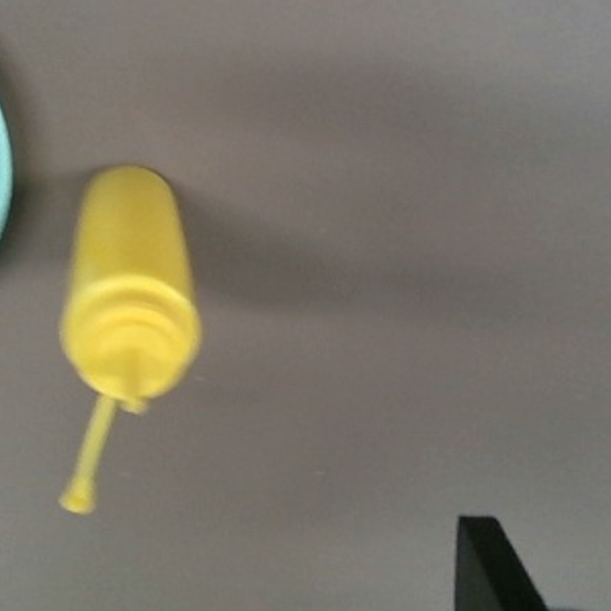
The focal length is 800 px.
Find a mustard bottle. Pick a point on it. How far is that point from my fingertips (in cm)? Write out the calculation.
Where the fingertips would meet: pixel (231, 532), depth: about 16.4 cm
Mustard bottle: pixel (128, 294), depth: about 27.6 cm
Ahead = object depth - fingertip depth = 27.6 - 16.4 = 11.2 cm
Right of the fingertips: about -4.3 cm
Down from the fingertips: about -4.2 cm
Total distance = sqrt(ahead^2 + right^2 + down^2) = sqrt(11.2^2 + (-4.3)^2 + (-4.2)^2) = 12.7 cm
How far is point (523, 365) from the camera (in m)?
0.50
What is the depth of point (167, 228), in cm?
34.5
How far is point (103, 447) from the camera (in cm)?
47.2
